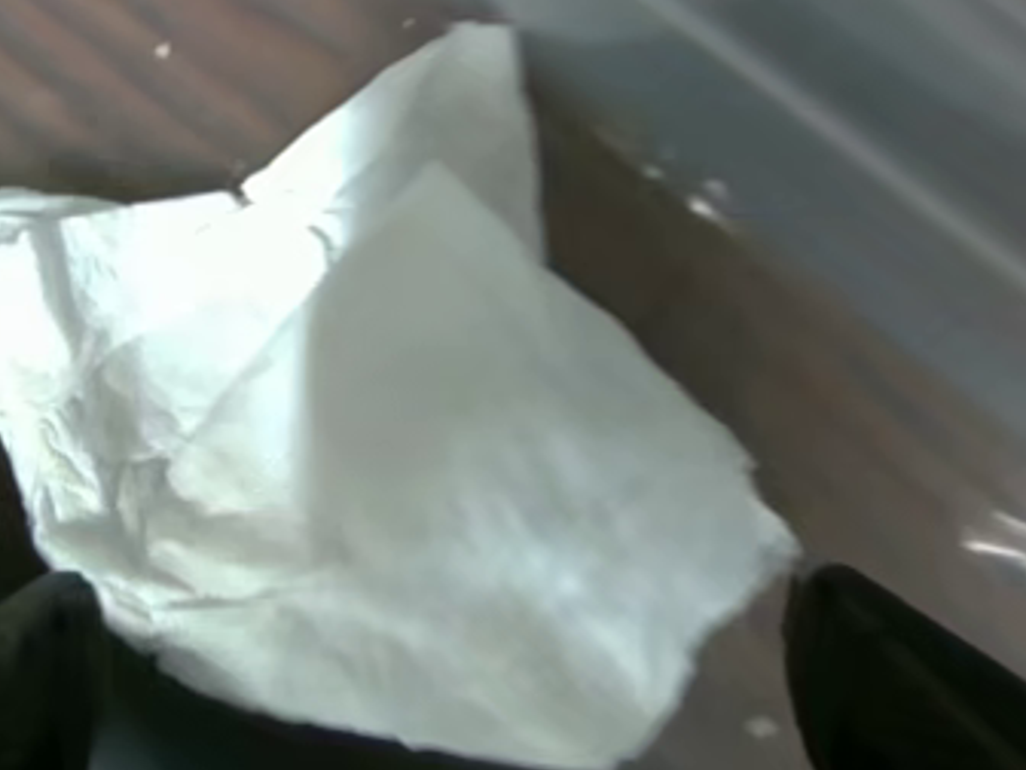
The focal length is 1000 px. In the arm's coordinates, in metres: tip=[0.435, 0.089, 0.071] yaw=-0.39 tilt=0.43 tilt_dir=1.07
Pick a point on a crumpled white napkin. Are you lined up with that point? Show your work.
Crumpled white napkin: at (349, 469)
Where the gripper would land: (423, 488)
Offset right in the picture ≈ -0.011 m
Offset up in the picture ≈ 0.003 m
Picture right, in the arm's axes = (cos(yaw), sin(yaw)) = (cos(-0.39), sin(-0.39)) = (0.925, -0.380)
Picture up, in the arm's axes = (-sin(yaw), cos(yaw)) = (0.380, 0.925)
Move = offset right × picture right + offset up × picture up = -0.011 × (0.925, -0.380) + 0.003 × (0.380, 0.925) = (-0.009, 0.007) m
Target = tip + move = (0.435, 0.089) + (-0.009, 0.007) = (0.426, 0.096) m
Distance to move = √((-0.009)² + 0.007²) = 0.011 m
Lined up (within 0.02 m)? 0.011 < 0.02, so yes
